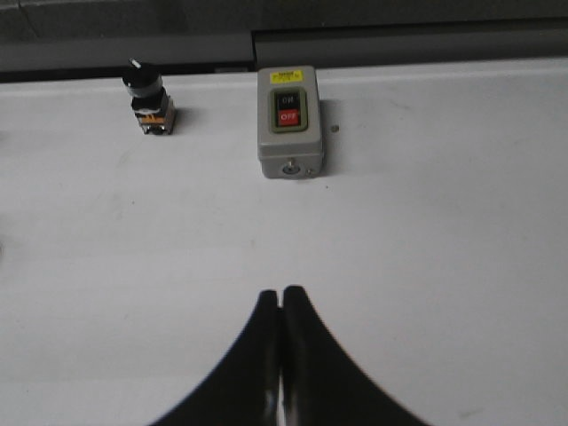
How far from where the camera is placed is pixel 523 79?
0.465 meters

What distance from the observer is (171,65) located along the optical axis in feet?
1.643

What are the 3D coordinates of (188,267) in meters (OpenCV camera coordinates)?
(-0.078, 0.054, 0.367)

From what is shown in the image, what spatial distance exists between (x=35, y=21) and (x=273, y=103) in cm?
25.6

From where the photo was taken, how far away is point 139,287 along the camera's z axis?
14.16 inches

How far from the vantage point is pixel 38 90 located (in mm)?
499

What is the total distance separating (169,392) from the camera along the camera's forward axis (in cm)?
31.3

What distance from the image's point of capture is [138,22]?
0.438 m

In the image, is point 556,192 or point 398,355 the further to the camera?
point 556,192

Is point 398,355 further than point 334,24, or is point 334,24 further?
point 334,24

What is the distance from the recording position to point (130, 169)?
430 millimetres

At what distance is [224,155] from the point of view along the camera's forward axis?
432 mm

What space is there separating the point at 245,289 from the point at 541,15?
1.272 ft

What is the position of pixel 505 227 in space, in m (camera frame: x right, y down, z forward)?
(0.187, 0.021, 0.368)

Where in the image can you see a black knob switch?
(147, 98)

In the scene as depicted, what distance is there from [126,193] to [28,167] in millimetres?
111

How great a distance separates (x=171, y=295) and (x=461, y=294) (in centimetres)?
22.8

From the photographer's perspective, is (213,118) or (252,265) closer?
(252,265)
